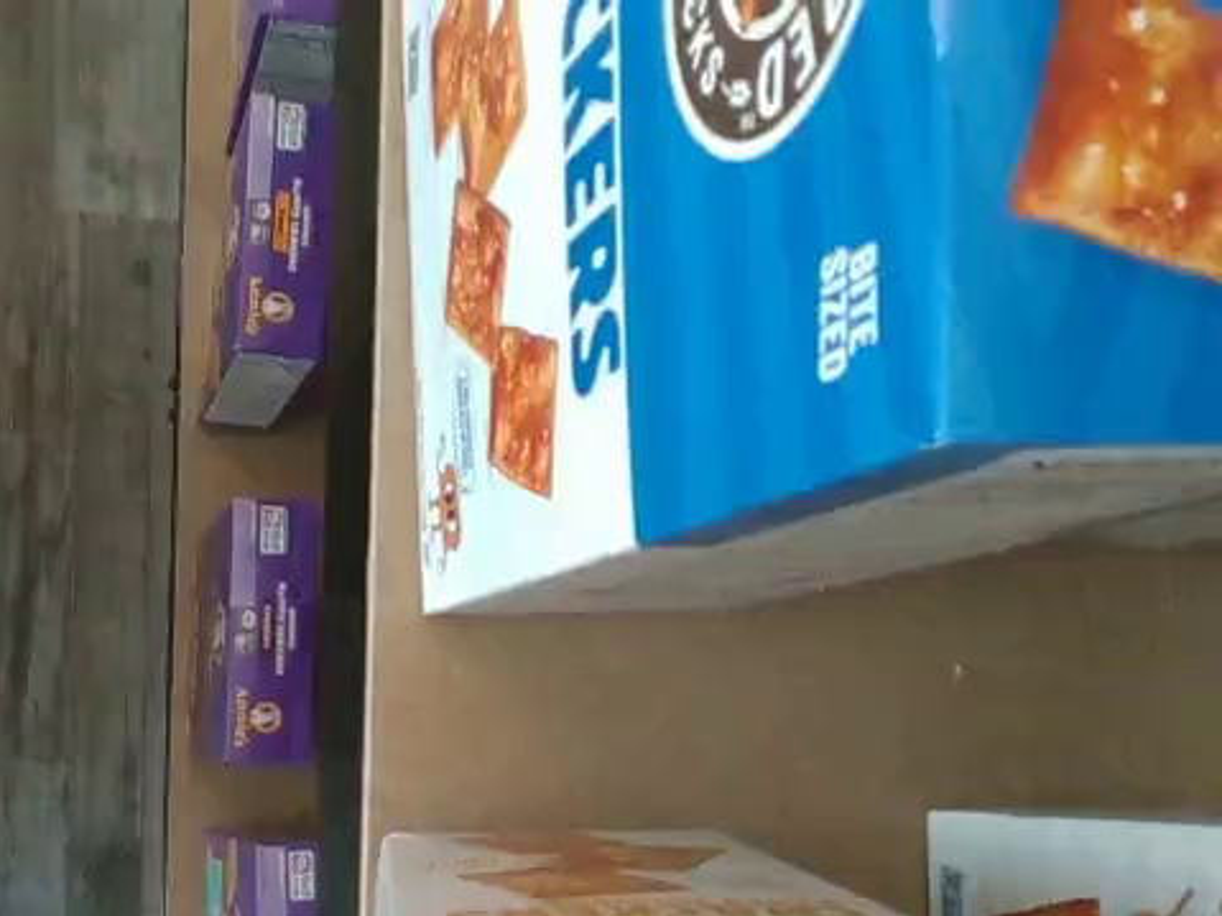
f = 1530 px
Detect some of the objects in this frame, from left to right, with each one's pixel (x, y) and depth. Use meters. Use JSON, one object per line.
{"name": "purple snack box", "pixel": [258, 565], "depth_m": 0.794}
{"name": "purple snack box", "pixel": [276, 269], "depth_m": 0.810}
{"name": "blue cracker box", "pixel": [718, 302], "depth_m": 0.191}

